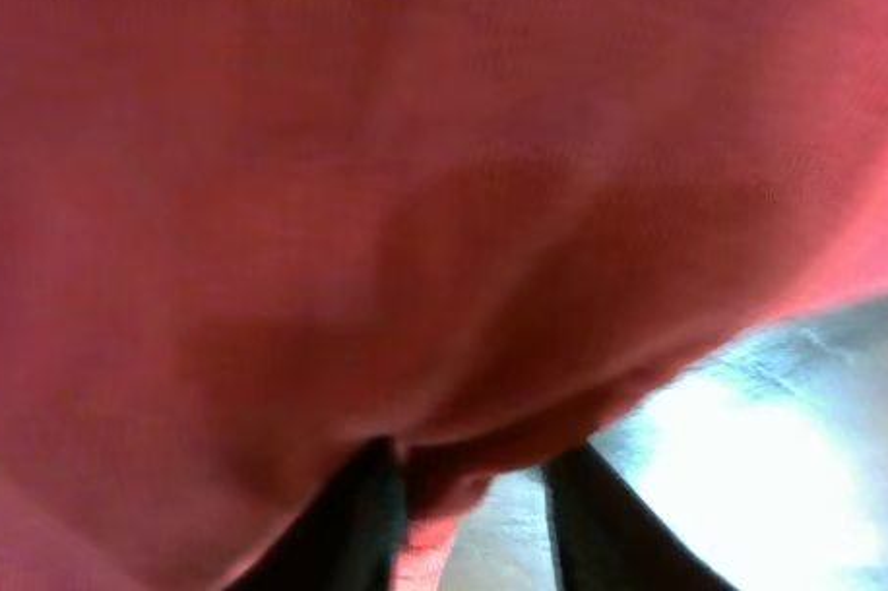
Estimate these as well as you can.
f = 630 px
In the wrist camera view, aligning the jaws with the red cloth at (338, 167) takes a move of 2 centimeters left and 5 centimeters up.
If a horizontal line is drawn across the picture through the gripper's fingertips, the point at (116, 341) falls above it.
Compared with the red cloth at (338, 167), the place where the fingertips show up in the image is lower.
